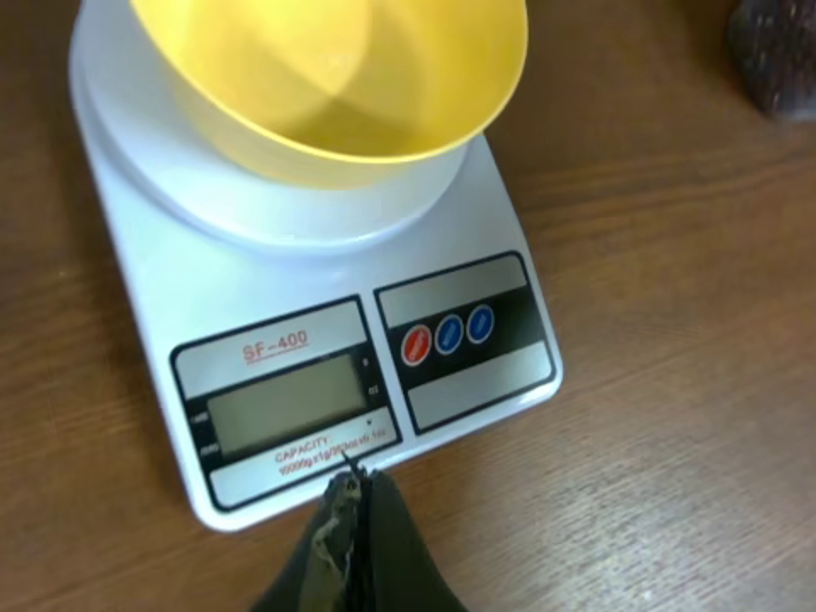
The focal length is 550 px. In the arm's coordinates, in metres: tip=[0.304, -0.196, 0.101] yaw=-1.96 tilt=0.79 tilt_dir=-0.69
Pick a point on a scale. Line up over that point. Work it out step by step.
Scale: pixel (344, 320)
Spot straight below the gripper: (284, 486)
Offset right in the image ≈ 0.017 m
Offset up in the image ≈ 0.057 m
Image right, in the arm's axes = (cos(yaw), sin(yaw)) = (cos(-1.96), sin(-1.96)) = (-0.379, -0.925)
Image up, in the arm's axes = (-sin(yaw), cos(yaw)) = (0.925, -0.379)
Move = offset right × image right + offset up × image up = 0.017 × (-0.379, -0.925) + 0.057 × (0.925, -0.379) = (0.046, -0.037) m
New position = tip + move = (0.304, -0.196) + (0.046, -0.037) = (0.350, -0.233) m
Length of the move = √(0.046² + (-0.037)²) = 0.059 m
Already lined up (within 0.02 m)? 0.059 ≥ 0.02, so no
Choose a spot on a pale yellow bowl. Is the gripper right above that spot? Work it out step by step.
Pale yellow bowl: pixel (335, 87)
Spot straight below the gripper: (284, 486)
Offset right in the image ≈ 0.006 m
Offset up in the image ≈ 0.135 m
Image right, in the arm's axes = (cos(yaw), sin(yaw)) = (cos(-1.96), sin(-1.96)) = (-0.379, -0.925)
Image up, in the arm's axes = (-sin(yaw), cos(yaw)) = (0.925, -0.379)
Move = offset right × image right + offset up × image up = 0.006 × (-0.379, -0.925) + 0.135 × (0.925, -0.379) = (0.123, -0.057) m
New position = tip + move = (0.304, -0.196) + (0.123, -0.057) = (0.427, -0.253) m
Length of the move = √(0.123² + (-0.057)²) = 0.136 m
Lined up (within 0.02 m)? 0.136 ≥ 0.02, so no
